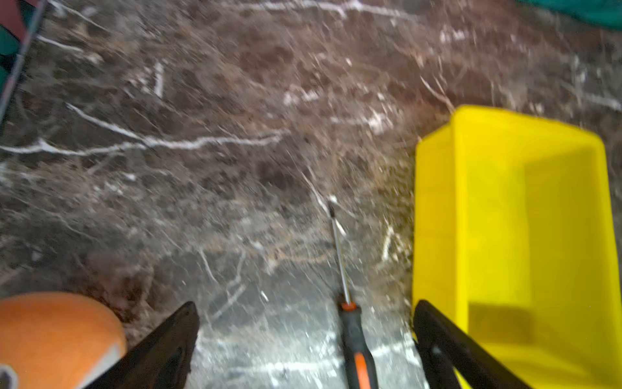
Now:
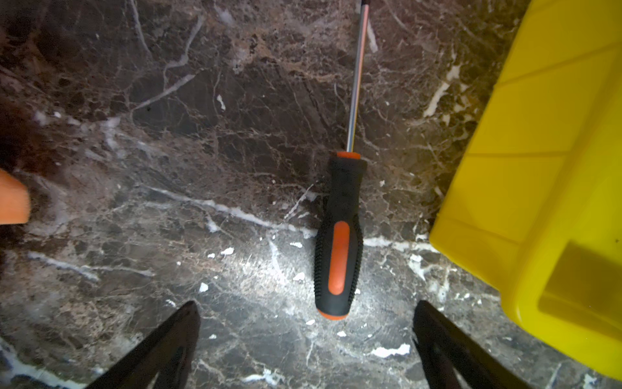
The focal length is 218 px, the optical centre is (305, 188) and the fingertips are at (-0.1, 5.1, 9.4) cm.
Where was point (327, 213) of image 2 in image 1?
[347, 348]
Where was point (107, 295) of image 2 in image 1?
out of view
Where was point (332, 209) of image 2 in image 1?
[349, 344]
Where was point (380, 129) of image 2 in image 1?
[361, 277]
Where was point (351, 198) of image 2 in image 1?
[358, 335]
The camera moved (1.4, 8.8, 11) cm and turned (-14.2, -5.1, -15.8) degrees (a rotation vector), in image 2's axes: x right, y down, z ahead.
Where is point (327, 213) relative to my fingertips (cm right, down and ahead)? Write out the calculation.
Same point in image 1: (347, 348)
Lens distortion: small, but non-square pixels can throw off triangulation
Depth ≈ 13.9 cm
Right of the camera = (x − centre x) × depth ÷ focal length = (327 − 305) × 13.9 ÷ 218 = 1.4 cm
Down from the camera = (y − centre y) × depth ÷ focal length = (213 − 188) × 13.9 ÷ 218 = 1.6 cm
Offset = (right, down, depth) − fingertips = (1.4, 1.6, 13.9) − (-0.1, 5.1, 9.4) = (1.5, -3.5, 4.5) cm
Is that point where the fingertips would close? no
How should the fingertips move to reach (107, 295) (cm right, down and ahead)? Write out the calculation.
Same point in image 1: out of view, so can't triangulate
Depth ≈ 15.4 cm
Right of the camera ≈ -14.0 cm
Down from the camera ≈ 7.1 cm
Offset = (right, down, depth) − fingertips = (-14.0, 7.1, 15.4) − (-0.1, 5.1, 9.4) = (-13.9, 2.0, 6.0) cm
Is that point where the fingertips would close? no
